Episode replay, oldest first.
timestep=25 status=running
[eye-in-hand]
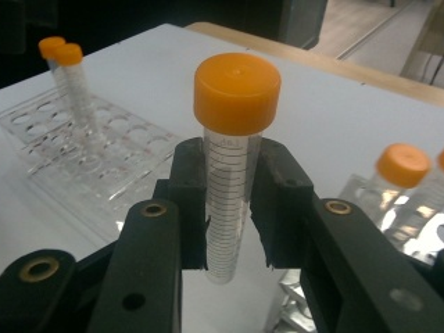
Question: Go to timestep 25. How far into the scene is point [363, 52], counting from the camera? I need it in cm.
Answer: Approximately 221.8 centimeters.

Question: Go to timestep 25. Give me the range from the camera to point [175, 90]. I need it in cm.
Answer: Its depth is about 42.1 centimeters.

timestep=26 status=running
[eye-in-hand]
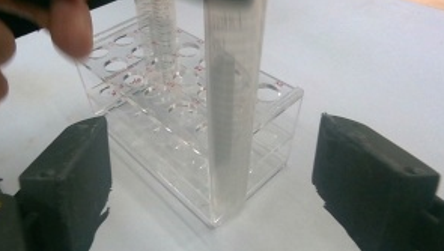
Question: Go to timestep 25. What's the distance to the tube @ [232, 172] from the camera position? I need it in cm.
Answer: 7.9 centimeters from the camera.

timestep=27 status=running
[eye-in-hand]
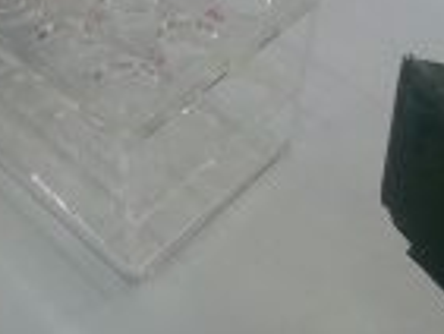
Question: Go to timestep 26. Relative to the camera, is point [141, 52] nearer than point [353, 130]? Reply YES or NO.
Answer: NO.

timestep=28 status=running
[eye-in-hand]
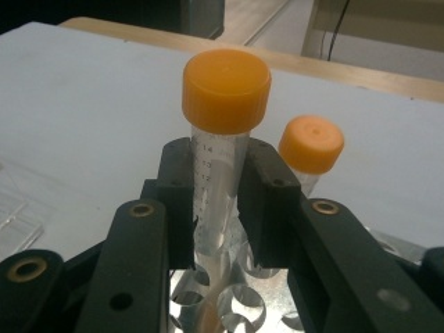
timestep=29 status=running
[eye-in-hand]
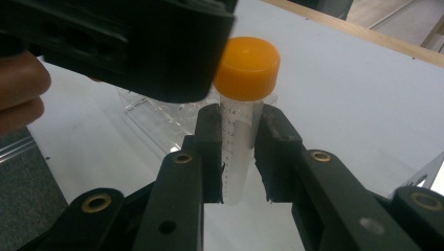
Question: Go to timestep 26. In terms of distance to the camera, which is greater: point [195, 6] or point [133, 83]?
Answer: Point [195, 6] is further.

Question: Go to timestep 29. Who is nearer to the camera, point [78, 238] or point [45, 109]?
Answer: Pretty sure it's point [78, 238].

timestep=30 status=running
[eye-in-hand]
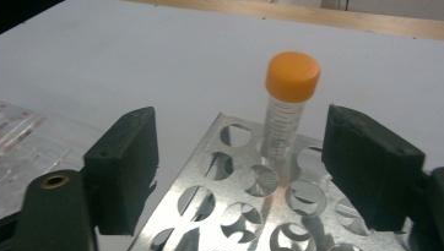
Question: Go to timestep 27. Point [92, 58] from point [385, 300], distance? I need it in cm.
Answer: Close to 11.6 centimeters.

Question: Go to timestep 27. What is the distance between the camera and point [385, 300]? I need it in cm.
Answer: About 22.3 centimeters from the camera.

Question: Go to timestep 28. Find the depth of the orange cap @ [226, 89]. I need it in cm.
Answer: Depth: 5.7 centimeters.

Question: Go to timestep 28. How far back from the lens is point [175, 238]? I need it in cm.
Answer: The camera is 8.0 centimeters from point [175, 238].

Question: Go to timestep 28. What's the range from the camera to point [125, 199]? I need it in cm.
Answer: 23.9 centimeters from the camera.

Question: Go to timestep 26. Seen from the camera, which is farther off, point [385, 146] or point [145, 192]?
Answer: Point [145, 192].

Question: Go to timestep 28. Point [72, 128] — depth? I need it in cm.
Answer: It's about 30.0 centimeters away.

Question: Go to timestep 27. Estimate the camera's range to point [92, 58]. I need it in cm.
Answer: 18.4 centimeters from the camera.

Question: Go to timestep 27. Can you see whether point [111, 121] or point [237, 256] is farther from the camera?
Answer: That would be point [237, 256].

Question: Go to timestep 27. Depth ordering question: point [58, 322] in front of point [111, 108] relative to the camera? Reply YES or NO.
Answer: NO.

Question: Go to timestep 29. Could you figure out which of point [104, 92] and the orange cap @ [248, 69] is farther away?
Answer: Point [104, 92] lies farther out.

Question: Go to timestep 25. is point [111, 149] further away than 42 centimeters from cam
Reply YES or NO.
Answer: NO.

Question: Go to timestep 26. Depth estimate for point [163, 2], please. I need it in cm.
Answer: The depth is 22.6 centimeters.

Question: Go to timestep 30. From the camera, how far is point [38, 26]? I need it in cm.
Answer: 44.8 centimeters.

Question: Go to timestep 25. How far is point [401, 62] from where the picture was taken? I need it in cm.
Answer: 210.5 centimeters from the camera.

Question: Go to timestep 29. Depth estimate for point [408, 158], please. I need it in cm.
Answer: Roughly 23.6 centimeters from the viewpoint.

